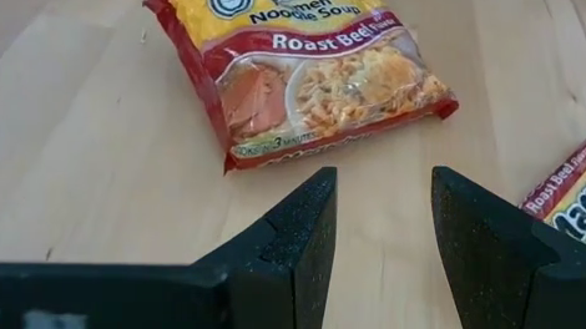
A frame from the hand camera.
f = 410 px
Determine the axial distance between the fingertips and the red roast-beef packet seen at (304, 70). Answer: about 9.6 centimetres
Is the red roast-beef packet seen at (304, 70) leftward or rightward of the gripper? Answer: left
